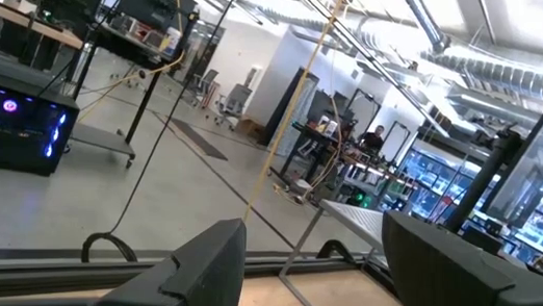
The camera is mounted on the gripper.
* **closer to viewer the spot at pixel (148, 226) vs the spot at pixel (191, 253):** spot at pixel (191, 253)
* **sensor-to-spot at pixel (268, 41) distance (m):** 5.4
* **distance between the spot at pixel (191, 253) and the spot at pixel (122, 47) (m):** 2.7
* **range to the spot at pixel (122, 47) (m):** 2.5
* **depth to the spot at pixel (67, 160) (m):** 2.4
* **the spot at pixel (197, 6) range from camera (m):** 2.6
